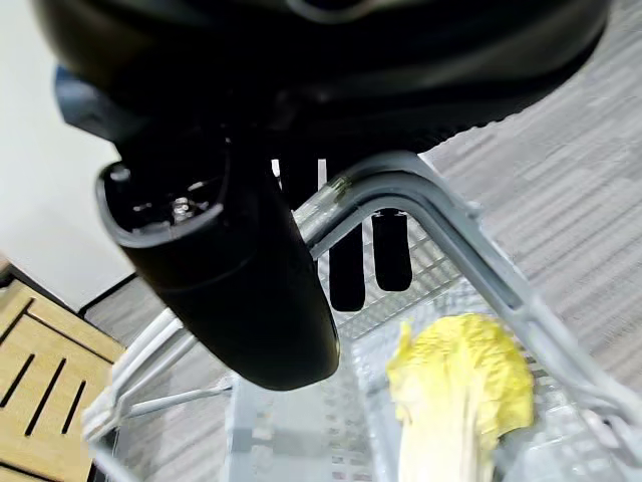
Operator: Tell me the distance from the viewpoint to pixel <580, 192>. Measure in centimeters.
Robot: Roughly 75.7 cm from the viewpoint.
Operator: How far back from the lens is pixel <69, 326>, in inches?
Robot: I'd estimate 44.8 in.
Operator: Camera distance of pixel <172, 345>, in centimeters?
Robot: Close to 15.6 cm.
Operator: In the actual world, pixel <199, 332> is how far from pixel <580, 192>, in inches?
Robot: About 38.6 in apart.
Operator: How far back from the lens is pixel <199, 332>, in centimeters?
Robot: Maybe 6.9 cm.
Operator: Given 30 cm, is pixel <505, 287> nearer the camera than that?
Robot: Yes
